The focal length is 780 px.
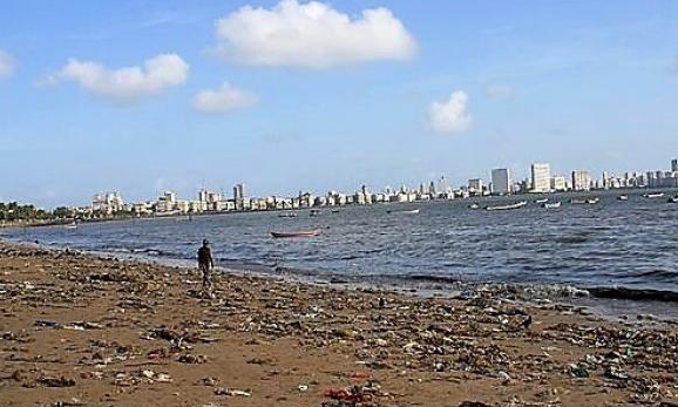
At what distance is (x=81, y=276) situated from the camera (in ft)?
109

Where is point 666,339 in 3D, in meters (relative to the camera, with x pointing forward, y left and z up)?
(15.54, -6.60, -2.74)

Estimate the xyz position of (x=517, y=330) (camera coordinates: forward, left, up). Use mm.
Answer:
(17386, -4004, -2838)

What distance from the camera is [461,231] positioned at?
7630 centimetres

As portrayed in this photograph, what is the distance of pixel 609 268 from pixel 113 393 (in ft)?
92.6

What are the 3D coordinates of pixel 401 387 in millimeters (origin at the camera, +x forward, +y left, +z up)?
(10808, -870, -2550)

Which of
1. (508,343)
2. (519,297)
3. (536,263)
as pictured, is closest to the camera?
(508,343)

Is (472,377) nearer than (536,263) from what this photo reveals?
Yes

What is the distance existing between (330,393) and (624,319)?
12.3 m

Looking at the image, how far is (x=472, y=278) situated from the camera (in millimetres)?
33202

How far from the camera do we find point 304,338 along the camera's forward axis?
15.7 metres

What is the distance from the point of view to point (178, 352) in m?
13.5

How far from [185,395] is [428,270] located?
1131 inches

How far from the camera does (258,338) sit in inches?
616

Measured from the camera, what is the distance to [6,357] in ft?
41.7

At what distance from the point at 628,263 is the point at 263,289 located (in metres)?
17.5

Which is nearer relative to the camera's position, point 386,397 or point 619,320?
point 386,397

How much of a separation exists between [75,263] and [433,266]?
19749 millimetres

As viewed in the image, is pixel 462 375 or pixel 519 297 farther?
pixel 519 297

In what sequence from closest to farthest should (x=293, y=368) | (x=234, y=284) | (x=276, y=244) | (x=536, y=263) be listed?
(x=293, y=368), (x=234, y=284), (x=536, y=263), (x=276, y=244)

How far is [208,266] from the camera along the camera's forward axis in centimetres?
2790

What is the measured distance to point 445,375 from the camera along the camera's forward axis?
11.7 m

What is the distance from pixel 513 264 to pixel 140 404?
3105 centimetres
